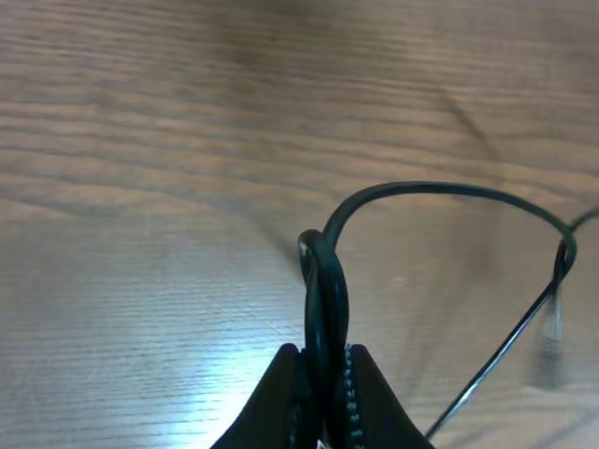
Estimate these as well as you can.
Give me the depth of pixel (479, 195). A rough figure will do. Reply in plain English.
The camera is 0.30 m from pixel (479, 195).
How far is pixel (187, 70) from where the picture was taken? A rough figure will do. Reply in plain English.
0.27 m from the camera.
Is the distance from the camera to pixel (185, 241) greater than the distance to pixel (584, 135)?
no
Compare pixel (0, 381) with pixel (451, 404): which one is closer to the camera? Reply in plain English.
Pixel (0, 381).
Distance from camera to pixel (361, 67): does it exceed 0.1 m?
yes
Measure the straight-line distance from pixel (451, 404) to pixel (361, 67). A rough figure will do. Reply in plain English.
Looks like 0.26 m.
